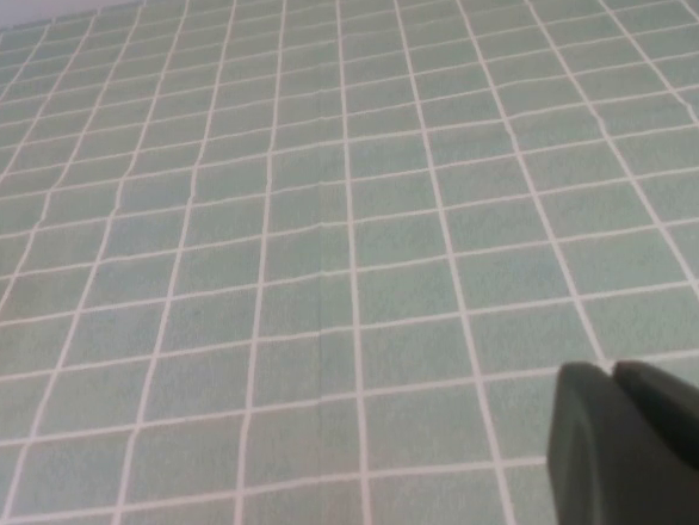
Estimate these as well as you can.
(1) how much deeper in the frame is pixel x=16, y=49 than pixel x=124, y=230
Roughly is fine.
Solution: approximately 303 mm
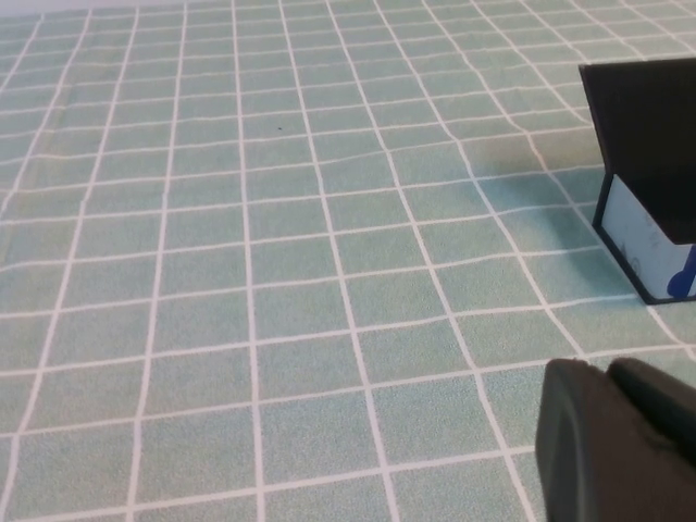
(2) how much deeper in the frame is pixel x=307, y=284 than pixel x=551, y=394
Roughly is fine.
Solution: approximately 233 mm
